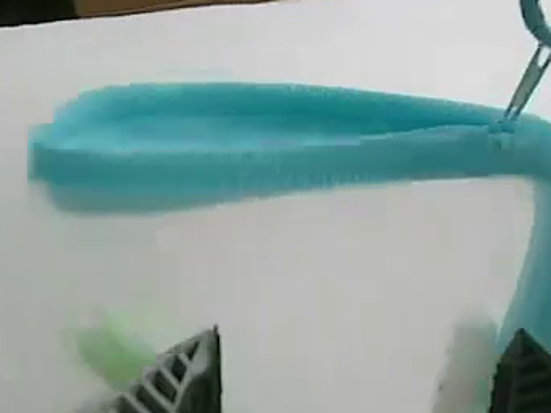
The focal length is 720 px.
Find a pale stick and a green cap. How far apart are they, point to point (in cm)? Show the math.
Pale stick: at (450, 410), depth ~ 31.8 cm
Green cap: at (116, 352), depth ~ 33.6 cm
Gap in the image plane ~ 15.2 cm
Depth gap = 33.6 - 31.8 = 1.8 cm
Total distance = sqrt(gap in the image plane**2 + depth gap**2) = sqrt(15.2**2 + 1.8**2) = 15.3 cm
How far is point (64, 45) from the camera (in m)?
0.486
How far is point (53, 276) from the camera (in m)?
0.365
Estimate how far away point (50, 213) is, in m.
0.393
